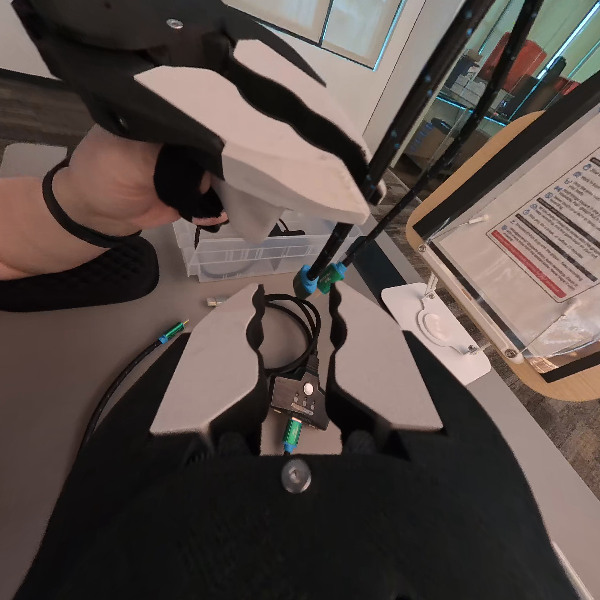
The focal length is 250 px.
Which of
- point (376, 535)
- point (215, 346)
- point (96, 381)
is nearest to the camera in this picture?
point (376, 535)

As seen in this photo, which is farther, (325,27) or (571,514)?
(325,27)

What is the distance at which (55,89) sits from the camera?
187.4 cm

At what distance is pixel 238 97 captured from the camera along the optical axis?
0.092m

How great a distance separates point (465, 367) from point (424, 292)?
0.163 meters

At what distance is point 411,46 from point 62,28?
368.0cm

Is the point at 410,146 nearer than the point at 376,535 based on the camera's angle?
No

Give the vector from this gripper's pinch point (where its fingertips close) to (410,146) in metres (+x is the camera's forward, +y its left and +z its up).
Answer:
(3.161, -1.452, 2.010)

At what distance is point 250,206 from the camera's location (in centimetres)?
11.3

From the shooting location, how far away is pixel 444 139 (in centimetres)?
295.0

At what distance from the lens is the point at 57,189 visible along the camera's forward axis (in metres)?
0.168

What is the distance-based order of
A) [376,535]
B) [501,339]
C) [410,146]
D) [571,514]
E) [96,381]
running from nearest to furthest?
[376,535] < [96,381] < [501,339] < [571,514] < [410,146]

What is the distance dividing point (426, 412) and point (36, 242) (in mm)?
321

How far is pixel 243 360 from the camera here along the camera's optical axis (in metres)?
0.081

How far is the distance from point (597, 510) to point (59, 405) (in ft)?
2.486

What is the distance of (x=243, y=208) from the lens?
0.117m

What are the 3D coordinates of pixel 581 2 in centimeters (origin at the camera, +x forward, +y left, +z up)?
(307.0, -343.2, 362.2)

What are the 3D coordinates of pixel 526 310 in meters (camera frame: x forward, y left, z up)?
(0.330, -0.296, -0.014)

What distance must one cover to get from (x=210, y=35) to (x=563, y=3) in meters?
5.490

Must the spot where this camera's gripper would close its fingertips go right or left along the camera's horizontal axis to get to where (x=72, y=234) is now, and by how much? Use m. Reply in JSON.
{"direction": "left", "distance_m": 0.174}

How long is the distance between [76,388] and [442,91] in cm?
396.0

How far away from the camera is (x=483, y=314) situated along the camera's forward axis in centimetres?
35.9

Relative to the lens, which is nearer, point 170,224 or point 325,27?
point 170,224

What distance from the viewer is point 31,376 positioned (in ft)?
0.875

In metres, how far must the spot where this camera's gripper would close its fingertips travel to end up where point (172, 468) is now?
0.104

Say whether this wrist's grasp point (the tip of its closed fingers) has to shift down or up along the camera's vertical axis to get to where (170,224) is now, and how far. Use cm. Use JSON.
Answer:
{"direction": "up", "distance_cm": 13.0}

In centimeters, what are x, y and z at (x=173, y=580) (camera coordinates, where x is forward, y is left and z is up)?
(3.8, 1.9, -4.3)
